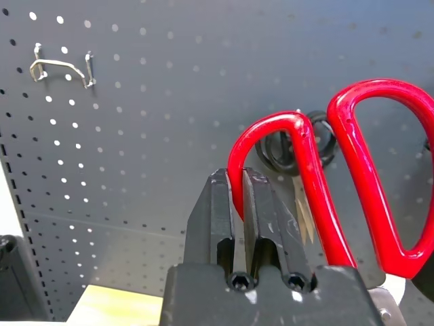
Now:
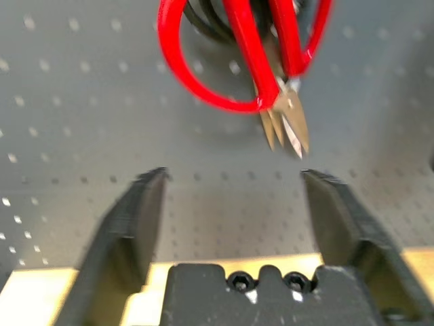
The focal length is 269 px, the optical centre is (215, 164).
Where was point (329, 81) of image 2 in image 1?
[340, 195]
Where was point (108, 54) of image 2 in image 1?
[201, 160]
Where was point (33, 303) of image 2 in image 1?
[98, 312]
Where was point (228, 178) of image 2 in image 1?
hidden
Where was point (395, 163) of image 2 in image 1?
hidden
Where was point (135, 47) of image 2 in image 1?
[218, 159]
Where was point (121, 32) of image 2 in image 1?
[211, 150]
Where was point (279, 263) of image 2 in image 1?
hidden
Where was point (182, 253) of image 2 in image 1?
hidden
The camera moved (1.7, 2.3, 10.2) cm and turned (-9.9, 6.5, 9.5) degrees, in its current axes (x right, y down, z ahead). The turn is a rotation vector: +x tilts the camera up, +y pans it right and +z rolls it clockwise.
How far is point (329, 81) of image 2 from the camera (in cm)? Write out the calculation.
Same point in image 1: (340, 195)
Lens distortion: small
Without the rotation = (340, 195) rotated by (9.9, -6.5, -9.5) degrees = (304, 130)
Shift in y = 130 − 81 = 49 px
Pixels from centre = 130 − 164 = -34 px
Depth = (focal length × move down − pixels from centre × move ahead) / shift = (269 × 2.3 − (-34) × 10.2) / 49 = (618.7 − (-346.8)) / 49 = 965.5 / 49 = 19.7 cm
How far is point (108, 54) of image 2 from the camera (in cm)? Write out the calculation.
Same point in image 1: (201, 160)
Lens distortion: small
Without the rotation = (201, 160) rotated by (9.9, -6.5, -9.5) degrees = (165, 118)
Shift in y = 118 − 54 = 64 px
Pixels from centre = 118 − 164 = -46 px
Depth = (focal length × move down − pixels from centre × move ahead) / shift = (269 × 2.3 − (-46) × 10.2) / 64 = (618.7 − (-469.2)) / 64 = 1087.9 / 64 = 17.0 cm
